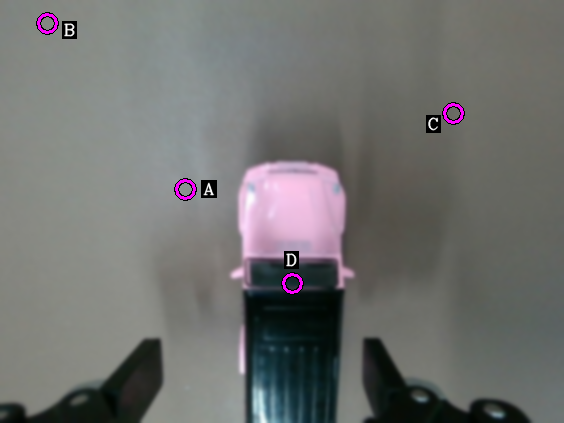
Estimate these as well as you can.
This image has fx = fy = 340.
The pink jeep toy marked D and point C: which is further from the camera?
point C
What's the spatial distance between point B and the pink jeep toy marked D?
17.1 cm
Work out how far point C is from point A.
14.7 cm
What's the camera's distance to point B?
16.5 cm
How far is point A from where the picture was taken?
18.2 cm
